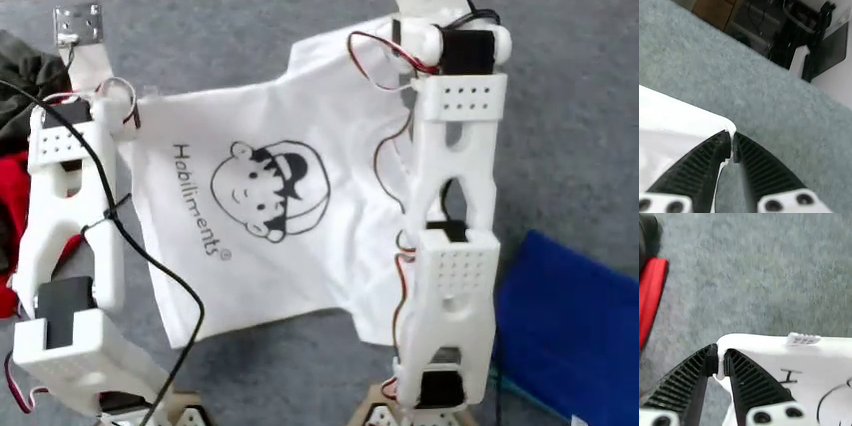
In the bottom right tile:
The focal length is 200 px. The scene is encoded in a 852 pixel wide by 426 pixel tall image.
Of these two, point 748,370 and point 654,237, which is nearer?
point 748,370

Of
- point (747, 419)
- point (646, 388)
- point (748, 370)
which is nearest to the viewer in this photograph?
point (747, 419)

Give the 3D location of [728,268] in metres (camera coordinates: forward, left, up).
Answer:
(0.215, 0.018, 0.055)

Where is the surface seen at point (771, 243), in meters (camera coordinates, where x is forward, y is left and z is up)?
(0.219, -0.028, 0.081)

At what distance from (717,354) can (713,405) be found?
8.8 cm

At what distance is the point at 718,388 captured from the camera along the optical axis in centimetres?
19.5

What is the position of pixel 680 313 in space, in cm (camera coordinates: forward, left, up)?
(20.9, 6.9, 0.6)

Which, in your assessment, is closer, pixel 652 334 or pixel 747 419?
pixel 747 419

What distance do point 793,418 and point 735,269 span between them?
169 millimetres

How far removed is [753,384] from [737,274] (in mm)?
143

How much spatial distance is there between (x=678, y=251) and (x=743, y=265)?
0.243 ft

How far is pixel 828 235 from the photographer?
0.219m

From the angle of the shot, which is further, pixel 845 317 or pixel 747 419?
pixel 845 317

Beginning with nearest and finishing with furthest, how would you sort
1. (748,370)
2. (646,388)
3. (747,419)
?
(747,419)
(748,370)
(646,388)

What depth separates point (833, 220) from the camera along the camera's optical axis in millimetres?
221

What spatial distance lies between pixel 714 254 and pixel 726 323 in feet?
0.253

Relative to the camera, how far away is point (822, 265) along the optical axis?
0.703 ft

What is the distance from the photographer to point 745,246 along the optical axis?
0.717 ft

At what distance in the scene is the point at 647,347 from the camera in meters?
0.204

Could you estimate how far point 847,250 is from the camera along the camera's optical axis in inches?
8.53

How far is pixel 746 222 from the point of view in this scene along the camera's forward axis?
8.77 inches

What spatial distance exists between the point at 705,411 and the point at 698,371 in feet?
0.352

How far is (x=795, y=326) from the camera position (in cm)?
20.3
